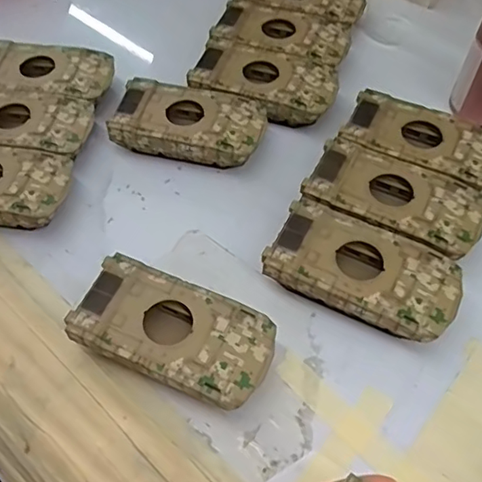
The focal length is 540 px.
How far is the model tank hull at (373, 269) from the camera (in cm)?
28.9
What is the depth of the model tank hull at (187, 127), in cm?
35.4
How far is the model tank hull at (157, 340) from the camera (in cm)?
27.3
